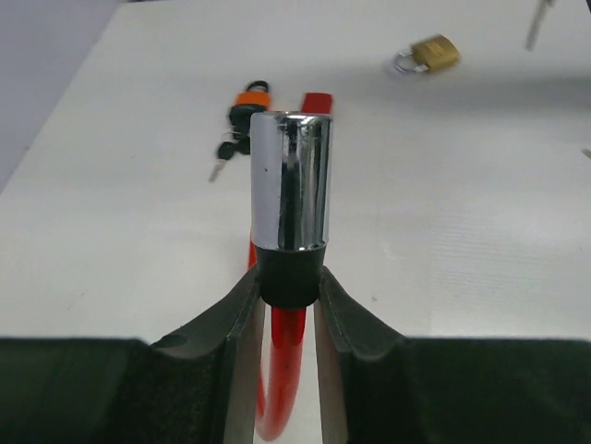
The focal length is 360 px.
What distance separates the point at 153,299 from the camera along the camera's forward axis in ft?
1.118

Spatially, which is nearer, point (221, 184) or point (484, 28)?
point (221, 184)

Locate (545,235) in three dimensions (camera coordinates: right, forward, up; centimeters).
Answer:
(21.6, 31.0, -0.7)

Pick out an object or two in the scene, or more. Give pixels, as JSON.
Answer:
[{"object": "red cable", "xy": [281, 370]}]

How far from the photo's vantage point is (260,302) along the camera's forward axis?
0.393 feet

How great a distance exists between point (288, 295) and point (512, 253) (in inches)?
10.62

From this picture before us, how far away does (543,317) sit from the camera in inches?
10.99

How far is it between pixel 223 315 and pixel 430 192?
30.2 centimetres

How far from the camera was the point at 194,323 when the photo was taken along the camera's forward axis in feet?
0.285

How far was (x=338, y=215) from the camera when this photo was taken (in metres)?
0.352

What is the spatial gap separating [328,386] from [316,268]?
0.124 ft

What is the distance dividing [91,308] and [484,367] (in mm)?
388

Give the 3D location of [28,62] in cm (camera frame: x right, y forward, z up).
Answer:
(-35.9, 47.3, 22.0)

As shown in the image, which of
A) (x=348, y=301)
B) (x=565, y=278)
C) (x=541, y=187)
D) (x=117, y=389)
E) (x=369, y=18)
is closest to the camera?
(x=117, y=389)

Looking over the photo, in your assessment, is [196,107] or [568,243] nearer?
[568,243]

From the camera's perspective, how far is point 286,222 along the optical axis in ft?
0.350

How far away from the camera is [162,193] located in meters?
0.402

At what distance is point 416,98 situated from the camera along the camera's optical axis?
409mm
